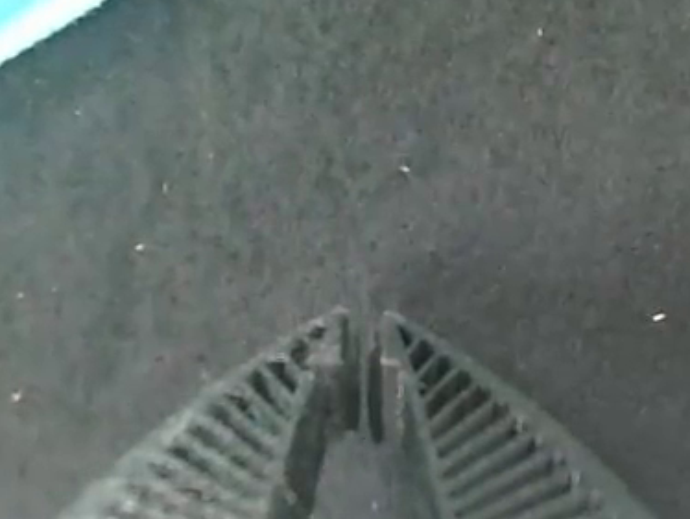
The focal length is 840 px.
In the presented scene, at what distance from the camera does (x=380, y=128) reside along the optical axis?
141mm

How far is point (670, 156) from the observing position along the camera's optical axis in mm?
135

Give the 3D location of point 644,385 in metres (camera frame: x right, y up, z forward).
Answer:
(0.049, -0.021, 0.135)

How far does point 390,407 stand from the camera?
0.386 ft

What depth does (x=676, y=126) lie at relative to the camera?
0.442ft

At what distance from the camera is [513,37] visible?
138 millimetres

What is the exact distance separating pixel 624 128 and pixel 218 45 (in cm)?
7.0

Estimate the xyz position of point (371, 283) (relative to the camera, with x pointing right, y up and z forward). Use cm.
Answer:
(0.5, -0.4, 14.1)

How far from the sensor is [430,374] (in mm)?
115

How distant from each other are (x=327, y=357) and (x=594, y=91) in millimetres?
64

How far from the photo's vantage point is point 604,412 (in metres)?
0.136

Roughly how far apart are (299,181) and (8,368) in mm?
59

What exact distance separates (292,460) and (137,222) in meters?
0.063

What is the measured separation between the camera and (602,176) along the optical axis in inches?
5.36

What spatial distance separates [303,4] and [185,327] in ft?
0.192

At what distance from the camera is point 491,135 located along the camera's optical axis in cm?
13.9

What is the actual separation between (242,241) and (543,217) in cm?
5.1

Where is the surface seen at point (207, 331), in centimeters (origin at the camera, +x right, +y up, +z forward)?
(-2.3, -1.2, 14.5)
